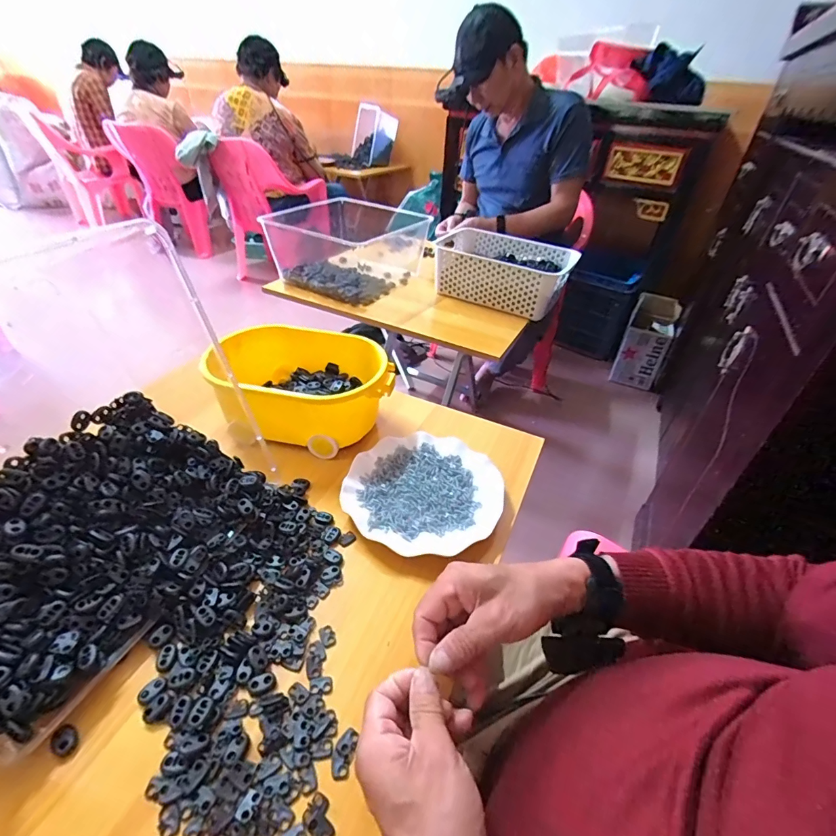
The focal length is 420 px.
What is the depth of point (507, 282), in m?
0.957
